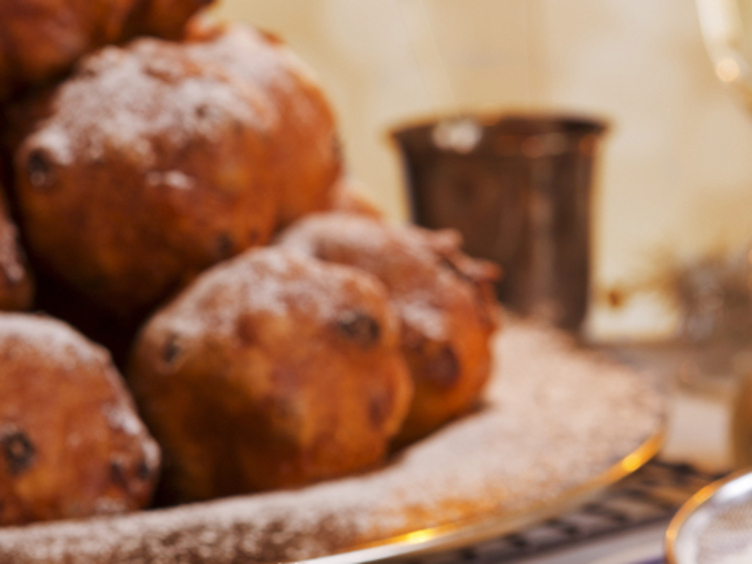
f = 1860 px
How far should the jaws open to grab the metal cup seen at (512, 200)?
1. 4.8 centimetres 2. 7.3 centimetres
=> 2. 7.3 centimetres
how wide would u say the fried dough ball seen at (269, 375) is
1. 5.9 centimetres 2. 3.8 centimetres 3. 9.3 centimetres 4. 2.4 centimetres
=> 1. 5.9 centimetres
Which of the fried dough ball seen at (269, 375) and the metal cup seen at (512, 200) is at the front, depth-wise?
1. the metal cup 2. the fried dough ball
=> 2. the fried dough ball
